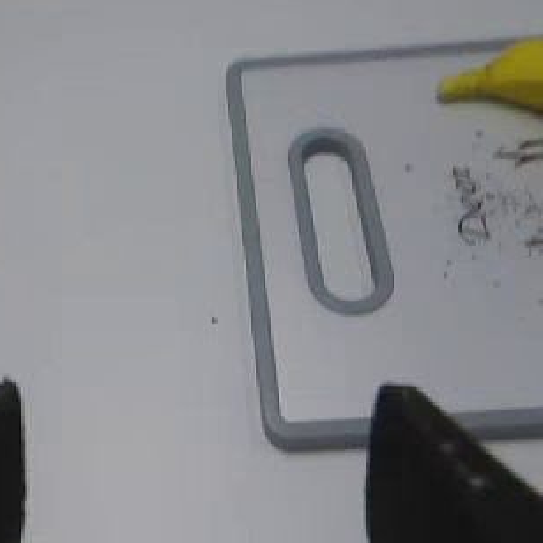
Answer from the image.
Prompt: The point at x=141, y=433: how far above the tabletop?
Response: 0.0 centimeters

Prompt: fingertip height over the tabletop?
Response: 23.9 centimeters

